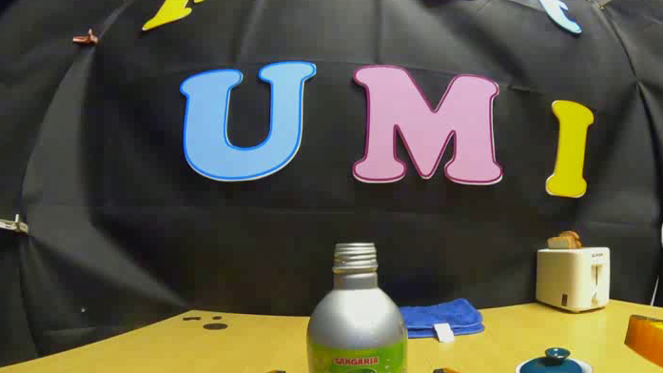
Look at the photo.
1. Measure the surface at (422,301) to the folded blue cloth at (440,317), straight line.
about 8.6 cm
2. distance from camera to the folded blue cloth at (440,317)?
about 52.6 cm
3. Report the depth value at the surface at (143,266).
about 61.5 cm
